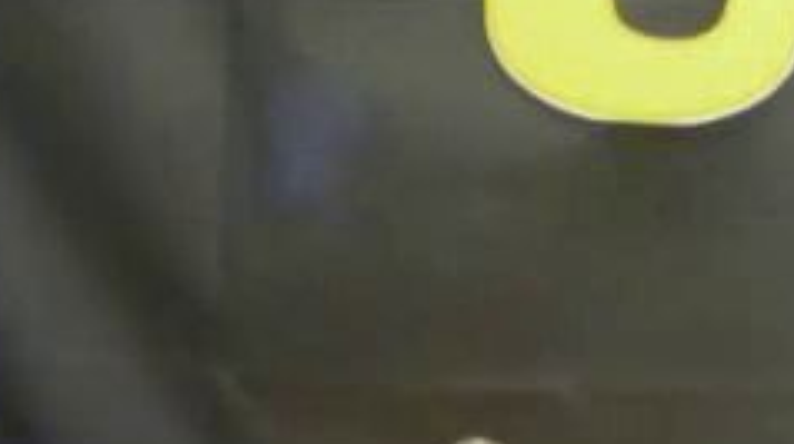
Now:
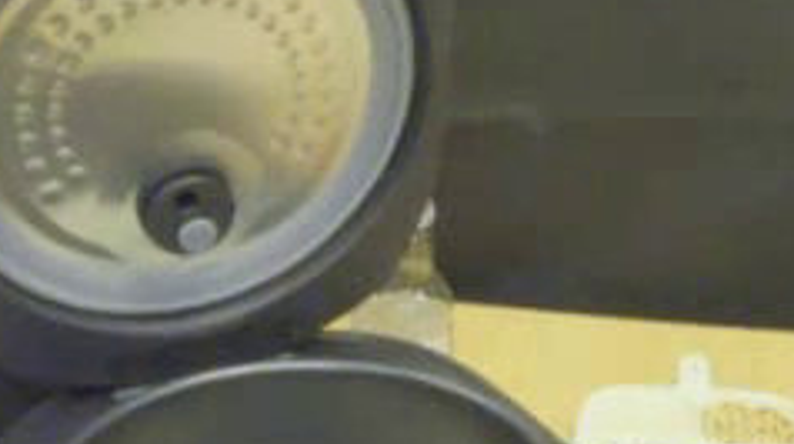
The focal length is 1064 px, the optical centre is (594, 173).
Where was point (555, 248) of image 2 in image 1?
out of view
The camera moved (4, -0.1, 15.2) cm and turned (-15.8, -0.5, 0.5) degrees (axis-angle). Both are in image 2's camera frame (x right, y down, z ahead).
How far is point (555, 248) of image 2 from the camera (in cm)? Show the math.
Same point in image 1: out of view, so can't triangulate
Estimated depth ~ 90.6 cm
